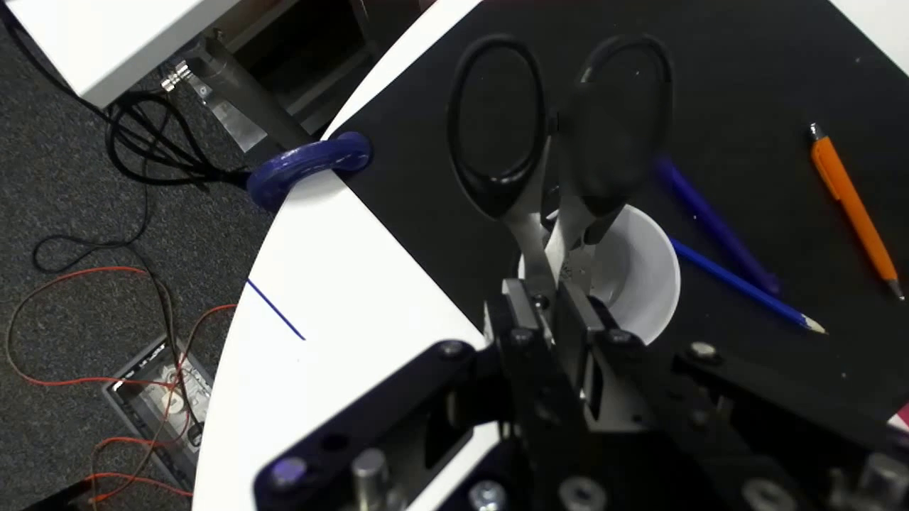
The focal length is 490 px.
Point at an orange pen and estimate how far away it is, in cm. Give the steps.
Pixel: (825, 158)
Edge pixels: (809, 127), (895, 294)
Apparent span = √((895 − 809)² + (294 − 127)²) = 188 px
Actual span ≈ 13.7 cm
Depth = focal length × actual span / apparent span = 490 × 13.7 / 188 = 35.7 cm
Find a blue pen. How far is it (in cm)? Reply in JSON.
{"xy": [762, 277], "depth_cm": 34.9}
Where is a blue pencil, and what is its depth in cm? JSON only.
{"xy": [711, 268], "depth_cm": 35.5}
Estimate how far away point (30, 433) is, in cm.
108.9
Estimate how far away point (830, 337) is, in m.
0.35
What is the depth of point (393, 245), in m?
0.37
